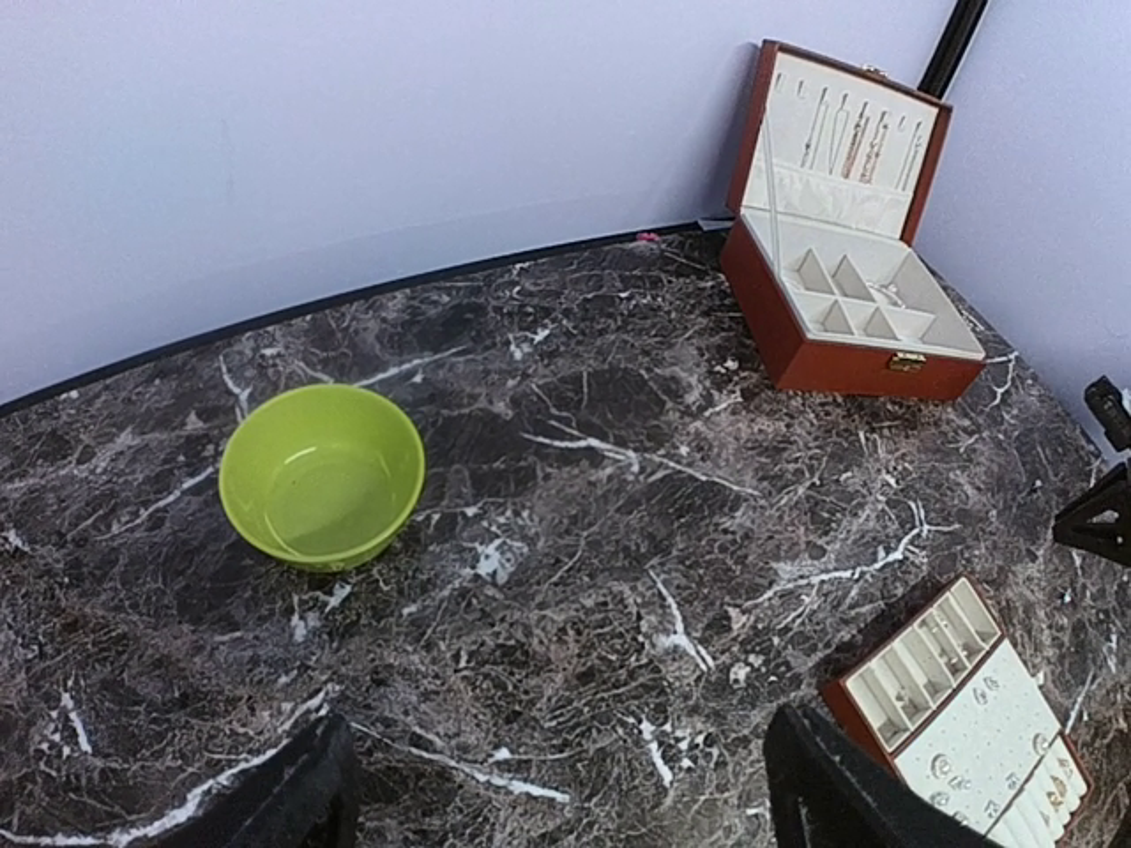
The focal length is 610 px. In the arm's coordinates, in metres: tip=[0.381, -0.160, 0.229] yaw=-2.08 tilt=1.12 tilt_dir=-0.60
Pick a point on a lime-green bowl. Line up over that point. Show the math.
Lime-green bowl: at (324, 467)
Spot straight below the gripper: (484, 813)
Error right in the image ≈ -0.107 m
Error up in the image ≈ 0.187 m
Image right, in the arm's axes = (cos(yaw), sin(yaw)) = (cos(-2.08), sin(-2.08)) = (-0.487, -0.873)
Image up, in the arm's axes = (-sin(yaw), cos(yaw)) = (0.873, -0.487)
Move = error right × image right + error up × image up = -0.107 × (-0.487, -0.873) + 0.187 × (0.873, -0.487) = (0.215, 0.002) m
New position = tip + move = (0.381, -0.160) + (0.215, 0.002) = (0.596, -0.158) m
Length of the move = √(0.215² + 0.002²) = 0.215 m
Lined up to begin with (within 0.02 m)? 0.215 ≥ 0.02, so no
